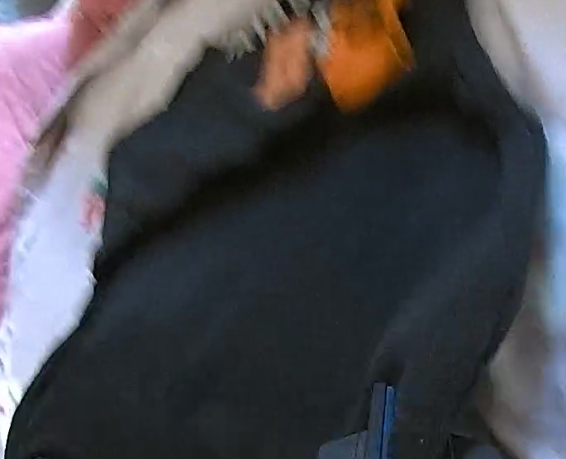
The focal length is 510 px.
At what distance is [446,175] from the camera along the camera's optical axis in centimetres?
22.7

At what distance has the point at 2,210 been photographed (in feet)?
2.57

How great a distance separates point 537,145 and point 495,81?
2.00 inches

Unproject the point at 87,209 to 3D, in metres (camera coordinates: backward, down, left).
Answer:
(-0.582, -0.028, 0.238)

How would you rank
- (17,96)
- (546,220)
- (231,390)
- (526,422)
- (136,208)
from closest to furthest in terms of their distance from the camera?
1. (526,422)
2. (546,220)
3. (231,390)
4. (136,208)
5. (17,96)

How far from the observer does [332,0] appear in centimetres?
35.7

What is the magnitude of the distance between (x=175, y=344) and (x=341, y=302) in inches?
5.14

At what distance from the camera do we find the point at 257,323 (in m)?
0.27

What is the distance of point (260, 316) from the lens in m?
0.27

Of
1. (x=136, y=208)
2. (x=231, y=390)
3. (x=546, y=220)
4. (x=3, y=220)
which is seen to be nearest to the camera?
(x=546, y=220)

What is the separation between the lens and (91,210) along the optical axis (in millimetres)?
567

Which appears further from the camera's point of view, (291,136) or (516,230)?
(291,136)

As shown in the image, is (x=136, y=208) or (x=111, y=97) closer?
(x=136, y=208)

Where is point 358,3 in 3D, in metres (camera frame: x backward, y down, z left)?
(-0.321, -0.155, -0.044)

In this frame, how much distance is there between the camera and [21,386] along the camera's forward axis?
0.54 meters

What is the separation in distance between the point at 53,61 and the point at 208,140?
0.69m

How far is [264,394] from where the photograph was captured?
241mm

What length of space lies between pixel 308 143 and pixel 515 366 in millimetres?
191

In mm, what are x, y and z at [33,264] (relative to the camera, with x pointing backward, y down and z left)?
(-672, 41, 366)

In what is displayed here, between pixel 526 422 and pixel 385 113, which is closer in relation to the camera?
pixel 526 422

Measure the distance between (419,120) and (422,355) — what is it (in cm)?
15.5

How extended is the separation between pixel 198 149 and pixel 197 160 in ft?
0.05

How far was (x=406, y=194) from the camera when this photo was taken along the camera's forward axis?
0.24m
